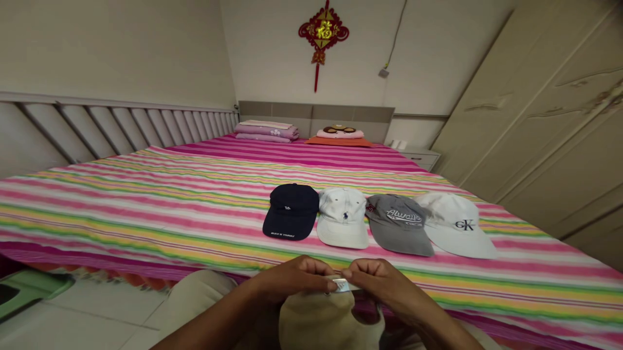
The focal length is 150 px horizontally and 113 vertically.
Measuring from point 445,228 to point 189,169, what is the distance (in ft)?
3.76

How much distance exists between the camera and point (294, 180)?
777 millimetres

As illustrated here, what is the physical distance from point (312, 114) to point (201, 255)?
2.10 m

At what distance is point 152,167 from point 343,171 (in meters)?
1.08

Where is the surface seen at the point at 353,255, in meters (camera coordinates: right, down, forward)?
(0.124, 0.265, 0.385)

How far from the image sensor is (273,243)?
0.41m

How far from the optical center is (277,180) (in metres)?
0.76

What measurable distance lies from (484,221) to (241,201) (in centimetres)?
88.9

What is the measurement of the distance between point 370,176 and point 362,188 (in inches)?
7.83

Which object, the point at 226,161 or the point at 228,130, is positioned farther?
the point at 228,130

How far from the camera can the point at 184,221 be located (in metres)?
0.47

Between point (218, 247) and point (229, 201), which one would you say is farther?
point (229, 201)

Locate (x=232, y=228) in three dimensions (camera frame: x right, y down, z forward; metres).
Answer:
(-0.215, 0.204, 0.456)

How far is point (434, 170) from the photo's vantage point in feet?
6.90

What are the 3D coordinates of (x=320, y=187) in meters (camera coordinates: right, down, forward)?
(0.073, 0.066, 0.702)

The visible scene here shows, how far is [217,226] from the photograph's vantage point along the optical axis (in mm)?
460

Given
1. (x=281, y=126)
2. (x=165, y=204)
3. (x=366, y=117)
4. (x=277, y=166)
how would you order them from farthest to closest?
(x=366, y=117) → (x=281, y=126) → (x=277, y=166) → (x=165, y=204)

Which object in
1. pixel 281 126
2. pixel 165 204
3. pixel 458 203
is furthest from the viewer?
pixel 281 126

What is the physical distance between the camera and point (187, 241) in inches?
16.43

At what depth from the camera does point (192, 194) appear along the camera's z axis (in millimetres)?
613

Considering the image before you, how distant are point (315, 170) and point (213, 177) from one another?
55.2 centimetres

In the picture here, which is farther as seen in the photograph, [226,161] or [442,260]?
[226,161]

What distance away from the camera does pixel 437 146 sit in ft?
6.62
